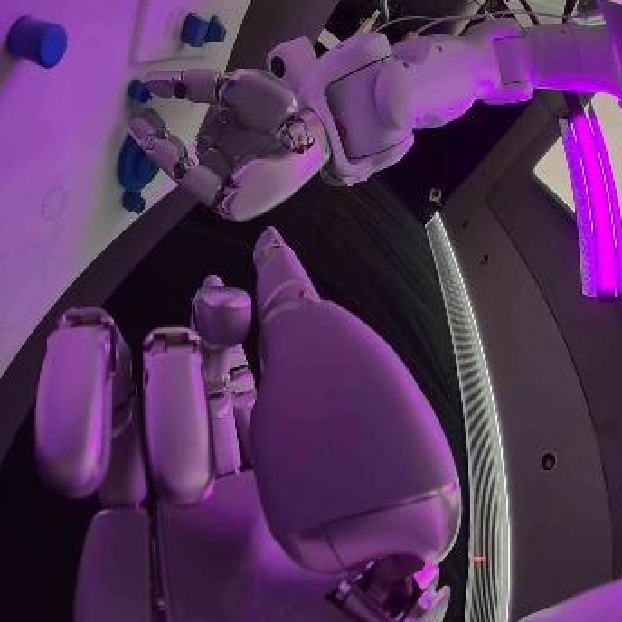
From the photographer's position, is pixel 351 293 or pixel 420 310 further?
pixel 420 310

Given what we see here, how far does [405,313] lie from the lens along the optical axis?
5.198 feet

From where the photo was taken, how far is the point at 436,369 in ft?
5.243

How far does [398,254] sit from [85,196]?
2.064 meters

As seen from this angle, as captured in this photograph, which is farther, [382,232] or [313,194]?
[382,232]

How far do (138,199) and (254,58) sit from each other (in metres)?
0.265

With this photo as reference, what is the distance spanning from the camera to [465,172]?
2.501m

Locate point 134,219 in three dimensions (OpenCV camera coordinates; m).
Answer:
(-0.216, -0.095, 0.244)

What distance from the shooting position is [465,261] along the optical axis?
2.217 metres

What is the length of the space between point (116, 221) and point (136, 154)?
0.072m

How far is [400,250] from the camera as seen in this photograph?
2.024 m

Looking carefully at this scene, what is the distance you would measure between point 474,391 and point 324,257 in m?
1.506

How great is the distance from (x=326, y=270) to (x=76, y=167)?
1.102m

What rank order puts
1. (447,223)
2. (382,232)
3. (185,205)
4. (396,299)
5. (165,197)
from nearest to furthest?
(165,197) < (185,205) < (396,299) < (382,232) < (447,223)

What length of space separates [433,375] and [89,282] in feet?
5.712

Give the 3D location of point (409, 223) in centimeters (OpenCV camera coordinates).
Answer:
(114.0, -80.3, 263.8)

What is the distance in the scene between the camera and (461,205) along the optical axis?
2450 millimetres

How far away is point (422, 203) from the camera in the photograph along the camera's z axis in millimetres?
2827

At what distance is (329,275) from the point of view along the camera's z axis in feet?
3.911

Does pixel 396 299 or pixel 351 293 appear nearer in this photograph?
pixel 351 293

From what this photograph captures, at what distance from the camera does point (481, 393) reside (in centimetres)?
161.5

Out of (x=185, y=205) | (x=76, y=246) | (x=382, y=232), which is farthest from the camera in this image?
(x=382, y=232)

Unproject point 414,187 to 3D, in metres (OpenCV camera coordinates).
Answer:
(1.281, -1.199, 2.710)
